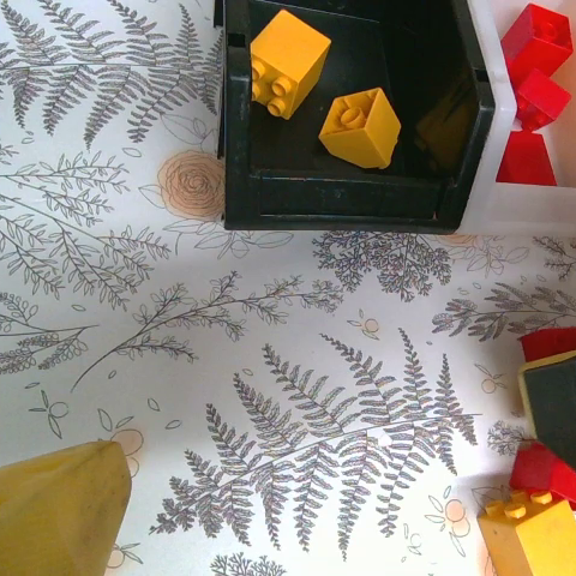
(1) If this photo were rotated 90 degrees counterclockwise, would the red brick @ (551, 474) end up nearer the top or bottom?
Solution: top
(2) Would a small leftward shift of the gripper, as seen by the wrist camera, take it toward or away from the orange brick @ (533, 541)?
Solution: away from
